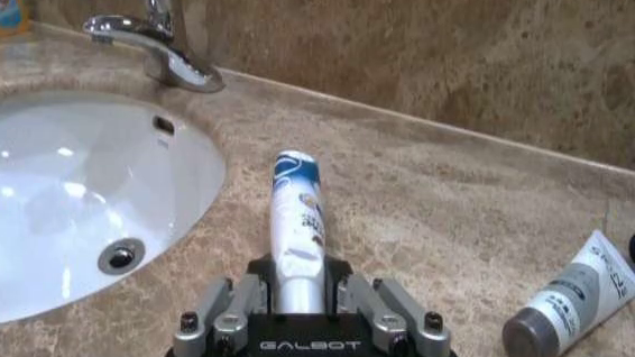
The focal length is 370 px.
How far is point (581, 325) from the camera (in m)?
0.190
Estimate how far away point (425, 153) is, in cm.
36.1
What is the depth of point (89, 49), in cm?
70.4
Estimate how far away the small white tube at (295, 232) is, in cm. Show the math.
Actual span ~ 3.3 cm
Opposite edges: (271, 233), (325, 231)
Apparent span = sqrt((325 - 271)**2 + (233 - 231)**2) = 54 px
Distance = focal length * actual span / apparent span = 370 * 3.3 / 54 = 22.6 cm
